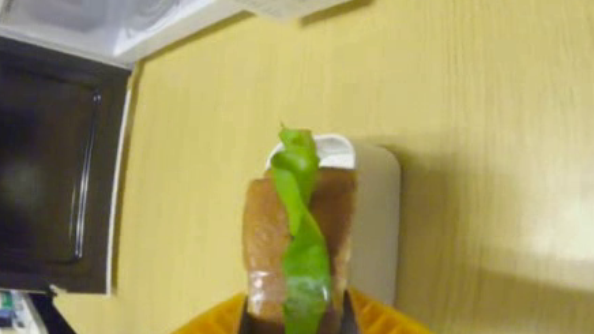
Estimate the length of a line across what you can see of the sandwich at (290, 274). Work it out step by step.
Real size ≈ 3.2 cm
Edges: (247, 271), (348, 280)
Apparent size = √((348 - 247)² + (280 - 271)²) = 101 px
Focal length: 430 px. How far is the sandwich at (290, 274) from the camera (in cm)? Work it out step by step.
Depth = focal length · real size / apparent size = 430 · 3.2 / 101 = 13.6 cm
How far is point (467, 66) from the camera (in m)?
0.23
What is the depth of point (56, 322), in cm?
116.6
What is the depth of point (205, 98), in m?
0.45
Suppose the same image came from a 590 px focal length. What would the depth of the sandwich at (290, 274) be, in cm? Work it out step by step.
Depth = focal length · real size / apparent size = 590 · 3.2 / 101 = 18.7 cm
